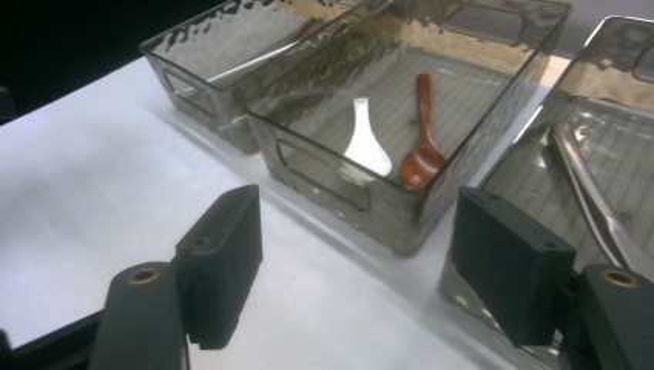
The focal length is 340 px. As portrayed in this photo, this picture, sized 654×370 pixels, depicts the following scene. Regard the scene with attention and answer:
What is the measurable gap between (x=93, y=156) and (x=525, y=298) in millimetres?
414

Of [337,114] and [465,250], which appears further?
[337,114]

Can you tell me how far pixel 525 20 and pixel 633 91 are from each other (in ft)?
0.372

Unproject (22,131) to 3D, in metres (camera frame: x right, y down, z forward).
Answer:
(-0.367, -0.065, 0.402)

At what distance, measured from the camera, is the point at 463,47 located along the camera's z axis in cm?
37.7

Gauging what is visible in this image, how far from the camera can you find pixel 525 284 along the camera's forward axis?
6.9cm

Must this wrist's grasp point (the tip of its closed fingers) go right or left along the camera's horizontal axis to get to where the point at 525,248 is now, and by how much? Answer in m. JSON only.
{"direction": "right", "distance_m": 0.032}

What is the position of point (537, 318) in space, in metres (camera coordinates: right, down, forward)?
(0.044, 0.028, 0.069)

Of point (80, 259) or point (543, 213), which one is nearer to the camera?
point (543, 213)

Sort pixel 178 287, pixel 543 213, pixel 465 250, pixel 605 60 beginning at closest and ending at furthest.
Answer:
pixel 178 287 < pixel 465 250 < pixel 543 213 < pixel 605 60

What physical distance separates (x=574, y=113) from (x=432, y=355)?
0.869ft

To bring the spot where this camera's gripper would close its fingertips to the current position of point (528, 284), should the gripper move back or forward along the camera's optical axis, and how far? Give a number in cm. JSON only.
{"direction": "back", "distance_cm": 4.4}

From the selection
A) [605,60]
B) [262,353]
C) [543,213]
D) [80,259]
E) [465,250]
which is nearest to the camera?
[465,250]

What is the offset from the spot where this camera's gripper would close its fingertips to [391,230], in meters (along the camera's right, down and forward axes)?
(0.034, 0.023, 0.109)

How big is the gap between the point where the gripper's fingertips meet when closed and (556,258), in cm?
6.0

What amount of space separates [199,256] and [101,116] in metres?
0.435

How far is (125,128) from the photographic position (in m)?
0.384

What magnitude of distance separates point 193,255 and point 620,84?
0.387 meters

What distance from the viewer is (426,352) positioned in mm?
198

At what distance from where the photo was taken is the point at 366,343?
206 mm

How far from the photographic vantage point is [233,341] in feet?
0.709

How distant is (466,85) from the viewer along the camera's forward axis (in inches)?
14.03

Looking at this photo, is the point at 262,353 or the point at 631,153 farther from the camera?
the point at 631,153

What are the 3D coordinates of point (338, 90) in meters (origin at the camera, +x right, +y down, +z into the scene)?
(0.012, -0.097, 0.341)

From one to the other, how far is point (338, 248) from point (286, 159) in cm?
8.0

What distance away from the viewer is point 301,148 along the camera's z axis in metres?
0.231

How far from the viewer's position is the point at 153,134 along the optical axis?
37.1cm
